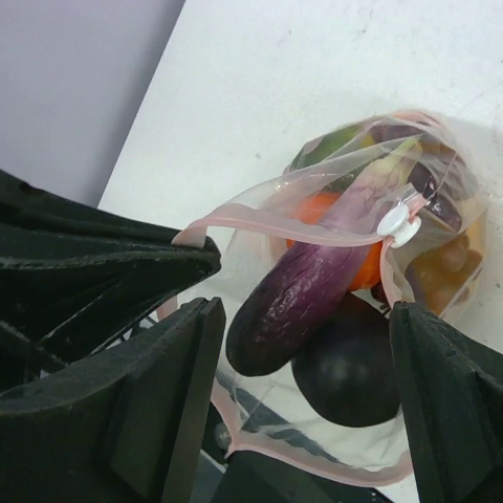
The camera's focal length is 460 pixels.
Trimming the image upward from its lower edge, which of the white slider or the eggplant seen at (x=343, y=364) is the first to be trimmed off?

the eggplant

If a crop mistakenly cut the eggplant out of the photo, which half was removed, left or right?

right

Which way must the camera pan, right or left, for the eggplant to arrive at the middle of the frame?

right

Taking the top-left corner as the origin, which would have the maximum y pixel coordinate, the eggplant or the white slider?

the eggplant

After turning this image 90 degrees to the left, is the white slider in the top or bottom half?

top

